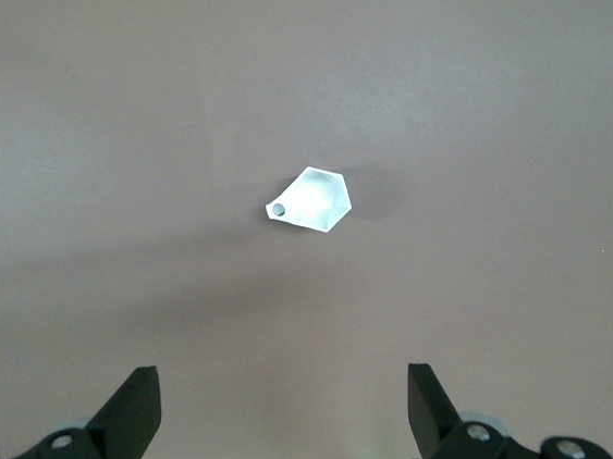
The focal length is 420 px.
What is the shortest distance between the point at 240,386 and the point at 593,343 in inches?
22.37

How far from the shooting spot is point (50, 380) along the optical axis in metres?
0.702

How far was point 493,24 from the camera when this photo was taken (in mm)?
583

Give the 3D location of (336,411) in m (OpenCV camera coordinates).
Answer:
(0.050, 0.299, 0.695)

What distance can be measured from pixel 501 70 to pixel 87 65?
60.5 cm

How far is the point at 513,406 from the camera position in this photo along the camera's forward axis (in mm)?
680

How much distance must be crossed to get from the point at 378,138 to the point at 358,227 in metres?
0.136

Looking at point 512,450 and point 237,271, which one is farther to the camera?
point 237,271

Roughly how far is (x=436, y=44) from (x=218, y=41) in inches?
12.33

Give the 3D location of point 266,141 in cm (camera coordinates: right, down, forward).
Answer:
(-6.0, -13.1, 62.6)

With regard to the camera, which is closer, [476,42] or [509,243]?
[476,42]

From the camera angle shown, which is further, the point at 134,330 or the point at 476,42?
the point at 134,330

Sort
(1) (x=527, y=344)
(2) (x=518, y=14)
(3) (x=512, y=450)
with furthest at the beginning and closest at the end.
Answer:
(1) (x=527, y=344) → (2) (x=518, y=14) → (3) (x=512, y=450)

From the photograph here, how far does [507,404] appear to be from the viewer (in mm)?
680

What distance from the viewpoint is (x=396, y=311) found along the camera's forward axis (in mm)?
661

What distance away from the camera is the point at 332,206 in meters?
0.616

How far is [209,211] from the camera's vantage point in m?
0.647

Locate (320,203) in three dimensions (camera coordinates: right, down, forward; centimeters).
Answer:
(2.1, -3.8, 61.7)

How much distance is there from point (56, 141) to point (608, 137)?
2.703 feet

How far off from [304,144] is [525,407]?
0.552 metres

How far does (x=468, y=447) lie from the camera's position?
0.104 meters

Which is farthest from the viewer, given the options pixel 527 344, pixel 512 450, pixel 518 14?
pixel 527 344

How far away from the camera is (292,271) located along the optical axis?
65.8 cm
